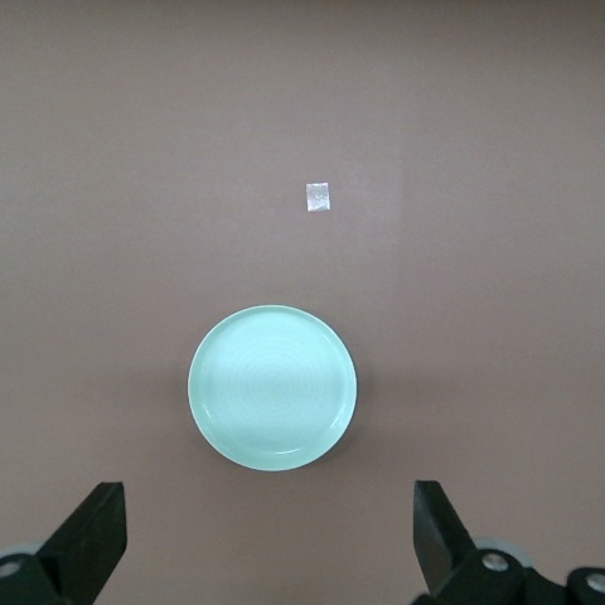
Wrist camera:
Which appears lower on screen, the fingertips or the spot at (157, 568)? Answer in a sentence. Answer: The spot at (157, 568) is lower in the photo.
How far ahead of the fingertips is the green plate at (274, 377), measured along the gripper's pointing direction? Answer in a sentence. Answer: Along the gripper's pointing direction, the green plate at (274, 377) lies ahead of the fingertips by 38.5 cm.
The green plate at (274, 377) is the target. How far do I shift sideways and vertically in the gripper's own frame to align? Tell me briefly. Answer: Go 2.1 cm left and 5.0 cm down.
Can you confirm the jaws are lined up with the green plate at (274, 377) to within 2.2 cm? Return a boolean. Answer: false
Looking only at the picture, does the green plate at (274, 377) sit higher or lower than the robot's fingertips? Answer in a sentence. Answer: The green plate at (274, 377) is higher in the picture.
